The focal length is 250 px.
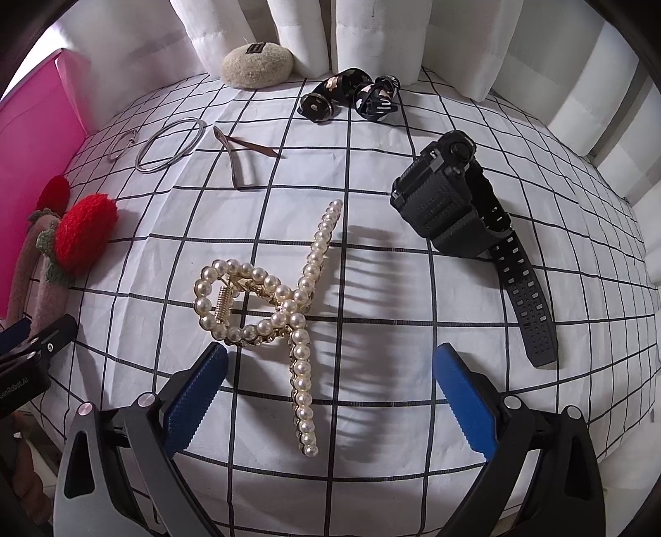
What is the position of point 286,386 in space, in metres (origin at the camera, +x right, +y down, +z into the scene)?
(-0.020, 0.047, 0.106)

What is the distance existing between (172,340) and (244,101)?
0.698 feet

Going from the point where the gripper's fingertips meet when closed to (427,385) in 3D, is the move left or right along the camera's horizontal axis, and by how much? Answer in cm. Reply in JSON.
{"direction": "right", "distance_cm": 4.3}

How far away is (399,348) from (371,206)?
0.080m

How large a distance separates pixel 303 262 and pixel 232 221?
0.051 metres

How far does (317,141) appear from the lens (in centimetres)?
16.1

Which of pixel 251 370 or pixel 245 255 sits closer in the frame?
pixel 251 370

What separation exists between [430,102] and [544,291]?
199 mm

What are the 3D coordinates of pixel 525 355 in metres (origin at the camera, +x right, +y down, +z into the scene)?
(0.111, 0.043, 0.110)

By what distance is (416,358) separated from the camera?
11.1 centimetres

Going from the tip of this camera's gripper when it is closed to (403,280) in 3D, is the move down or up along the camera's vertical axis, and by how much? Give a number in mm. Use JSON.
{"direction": "up", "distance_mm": 37}

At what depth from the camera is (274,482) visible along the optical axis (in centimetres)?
8.8

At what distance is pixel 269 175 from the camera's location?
5.84 inches

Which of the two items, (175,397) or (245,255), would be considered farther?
(245,255)

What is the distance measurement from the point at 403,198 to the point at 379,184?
45 mm

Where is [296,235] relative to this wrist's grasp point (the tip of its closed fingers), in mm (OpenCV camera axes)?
(-20, -61, 4)

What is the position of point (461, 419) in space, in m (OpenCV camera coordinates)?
(0.047, 0.050, 0.074)

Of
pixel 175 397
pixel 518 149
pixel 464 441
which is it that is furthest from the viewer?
pixel 518 149

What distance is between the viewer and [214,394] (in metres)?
0.090

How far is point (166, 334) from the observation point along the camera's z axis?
0.111m

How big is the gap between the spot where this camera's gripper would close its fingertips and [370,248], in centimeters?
5.7

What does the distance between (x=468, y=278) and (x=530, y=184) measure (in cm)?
12.7

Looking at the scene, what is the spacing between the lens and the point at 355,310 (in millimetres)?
119

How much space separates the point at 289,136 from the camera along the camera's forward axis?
0.535 feet

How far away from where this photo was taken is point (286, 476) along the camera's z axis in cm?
9.0

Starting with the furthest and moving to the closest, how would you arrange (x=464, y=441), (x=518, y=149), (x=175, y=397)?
(x=518, y=149) > (x=464, y=441) > (x=175, y=397)

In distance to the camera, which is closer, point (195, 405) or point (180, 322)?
point (195, 405)
